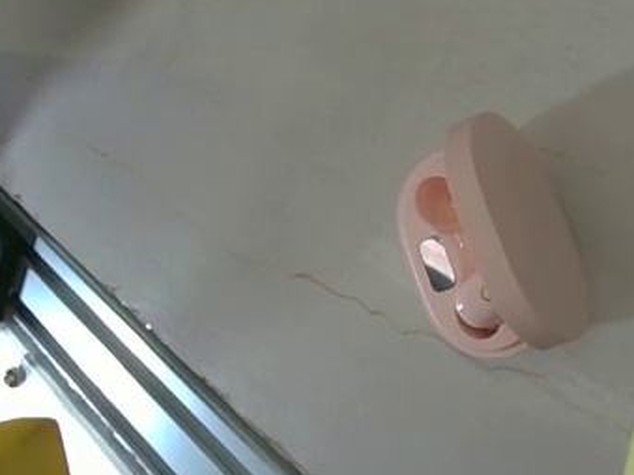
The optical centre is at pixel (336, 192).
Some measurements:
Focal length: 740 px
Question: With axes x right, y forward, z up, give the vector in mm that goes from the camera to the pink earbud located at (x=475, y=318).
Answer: (38, 201, -34)

